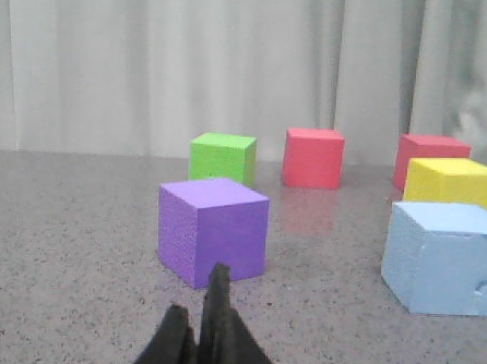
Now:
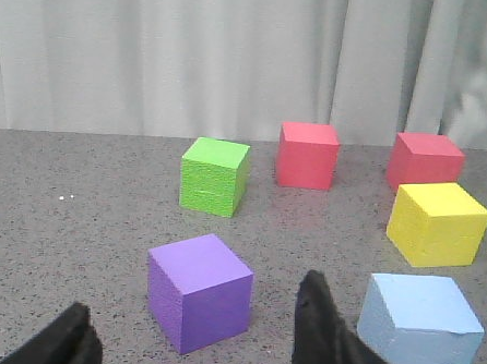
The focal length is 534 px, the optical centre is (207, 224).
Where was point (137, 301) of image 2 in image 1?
[146, 254]
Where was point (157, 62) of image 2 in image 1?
[164, 82]
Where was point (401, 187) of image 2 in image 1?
[411, 161]
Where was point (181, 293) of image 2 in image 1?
[195, 208]
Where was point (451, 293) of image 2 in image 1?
[479, 214]
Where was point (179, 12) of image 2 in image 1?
[185, 34]
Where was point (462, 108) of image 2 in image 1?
[461, 127]
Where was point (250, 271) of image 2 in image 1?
[266, 199]
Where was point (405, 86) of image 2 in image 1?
[403, 104]
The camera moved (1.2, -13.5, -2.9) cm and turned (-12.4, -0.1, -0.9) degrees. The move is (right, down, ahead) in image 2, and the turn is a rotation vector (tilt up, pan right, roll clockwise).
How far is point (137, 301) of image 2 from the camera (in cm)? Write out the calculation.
Same point in image 1: (146, 254)
Lens distortion: small
With the camera's turn undone = (146, 254) rotated by (12.4, 0.1, 0.9) degrees = (147, 137)
Parallax in y = 137 - 301 = -164 px
Pixels from centre = 137 - 224 = -87 px
Depth = (focal length * move down - pixels from centre * move ahead) / parallax = (534 * (-13.5) - (-87) * (-2.9)) / (-164) = (-7209 - 252.3) / (-164) = -7461.3 / (-164) = 45.5 cm
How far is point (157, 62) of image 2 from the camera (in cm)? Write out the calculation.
Same point in image 1: (164, 82)
Lens distortion: small
With the camera's turn undone = (164, 82) rotated by (12.4, 0.1, 0.9) degrees = (165, -52)
Parallax in y = -52 - 62 = -114 px
Pixels from centre = -52 - 224 = -276 px
Depth = (focal length * move down - pixels from centre * move ahead) / parallax = (534 * (-13.5) - (-276) * (-2.9)) / (-114) = (-7209 - 800.4) / (-114) = -8009.4 / (-114) = 70.3 cm
